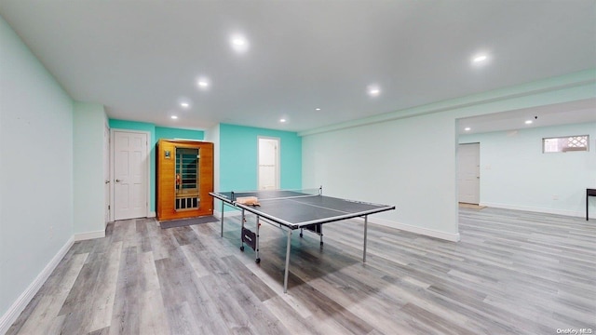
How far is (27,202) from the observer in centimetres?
218

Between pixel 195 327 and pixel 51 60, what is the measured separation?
3143 millimetres

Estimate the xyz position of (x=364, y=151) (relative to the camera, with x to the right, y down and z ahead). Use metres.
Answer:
(1.62, -0.40, 5.45)

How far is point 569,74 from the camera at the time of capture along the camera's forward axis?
273cm

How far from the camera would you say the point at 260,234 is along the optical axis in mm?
4281

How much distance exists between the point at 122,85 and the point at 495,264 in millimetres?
5628

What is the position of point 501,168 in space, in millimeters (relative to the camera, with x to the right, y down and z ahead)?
(6333, 43, 6992)

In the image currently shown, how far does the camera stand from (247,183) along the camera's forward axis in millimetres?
6082

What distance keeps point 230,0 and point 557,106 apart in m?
4.43

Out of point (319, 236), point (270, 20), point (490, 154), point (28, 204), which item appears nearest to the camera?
point (270, 20)

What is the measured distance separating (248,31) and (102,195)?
4135 millimetres

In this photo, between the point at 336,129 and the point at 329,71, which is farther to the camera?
the point at 336,129

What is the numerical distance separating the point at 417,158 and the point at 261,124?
12.3 feet

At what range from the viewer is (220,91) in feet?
11.2

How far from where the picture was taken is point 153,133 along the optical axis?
5.71 metres

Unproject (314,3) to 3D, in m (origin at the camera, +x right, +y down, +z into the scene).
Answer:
(0.12, -1.16, 1.59)

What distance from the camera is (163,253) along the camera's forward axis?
10.8ft

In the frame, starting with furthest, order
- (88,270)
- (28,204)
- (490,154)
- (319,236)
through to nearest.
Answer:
(490,154) > (319,236) > (88,270) > (28,204)

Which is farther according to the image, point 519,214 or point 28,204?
point 519,214

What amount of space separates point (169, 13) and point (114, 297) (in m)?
2.62

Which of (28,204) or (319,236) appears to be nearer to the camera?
(28,204)

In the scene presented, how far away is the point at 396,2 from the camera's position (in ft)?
5.21

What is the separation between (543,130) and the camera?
6.29 m
